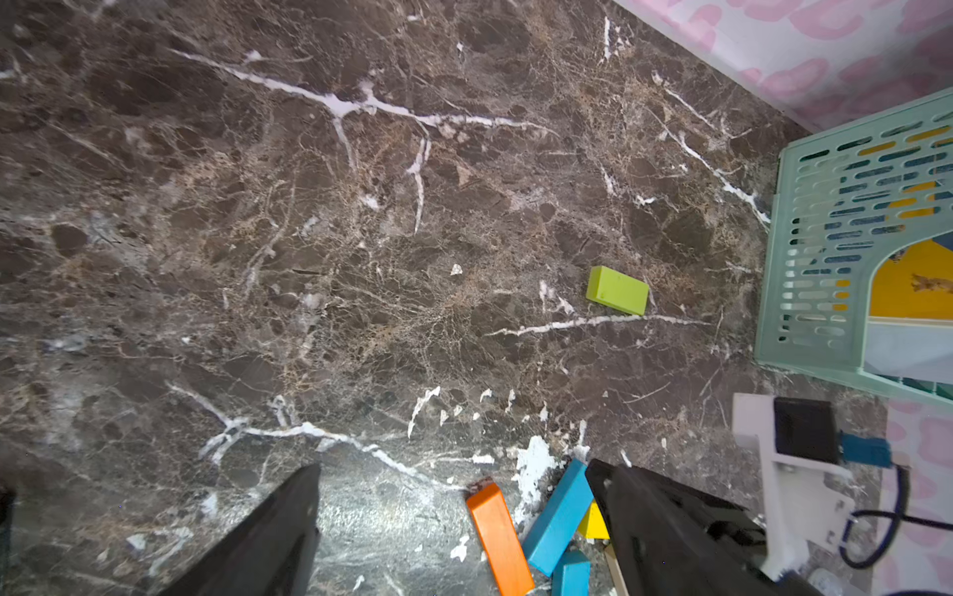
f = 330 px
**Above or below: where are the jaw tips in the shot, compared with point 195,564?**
above

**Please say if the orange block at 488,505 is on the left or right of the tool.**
right

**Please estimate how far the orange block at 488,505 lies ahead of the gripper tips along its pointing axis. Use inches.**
4.3

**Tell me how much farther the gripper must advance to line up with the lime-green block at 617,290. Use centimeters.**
22.1

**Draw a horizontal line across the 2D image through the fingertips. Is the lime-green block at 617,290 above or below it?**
above

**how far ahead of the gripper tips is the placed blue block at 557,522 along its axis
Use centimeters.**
11.6

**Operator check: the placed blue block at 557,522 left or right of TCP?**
right

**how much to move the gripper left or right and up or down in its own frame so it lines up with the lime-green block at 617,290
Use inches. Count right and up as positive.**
[+5.6, -1.9]

